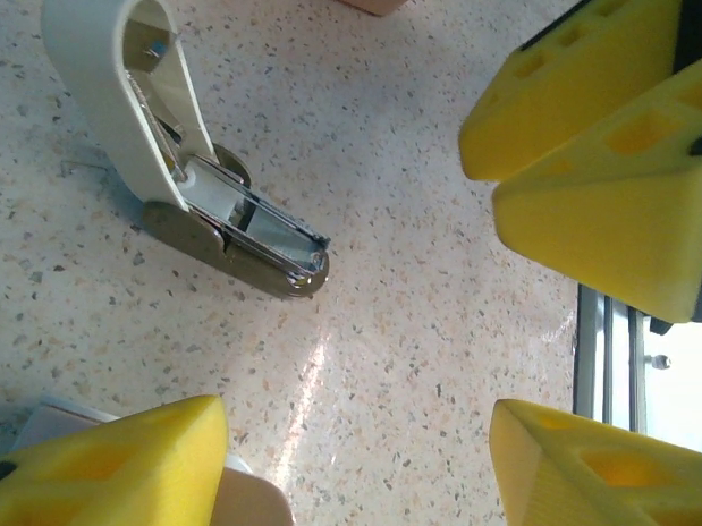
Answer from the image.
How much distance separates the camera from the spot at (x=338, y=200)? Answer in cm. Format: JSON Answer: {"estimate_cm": 18.7}
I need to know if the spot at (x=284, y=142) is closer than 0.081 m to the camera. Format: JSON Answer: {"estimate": false}
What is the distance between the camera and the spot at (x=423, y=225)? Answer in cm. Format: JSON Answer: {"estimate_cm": 21.2}
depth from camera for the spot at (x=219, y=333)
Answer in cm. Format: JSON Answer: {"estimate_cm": 14.6}
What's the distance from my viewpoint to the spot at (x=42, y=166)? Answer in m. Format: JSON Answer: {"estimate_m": 0.129}
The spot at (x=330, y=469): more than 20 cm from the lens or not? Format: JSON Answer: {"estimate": false}
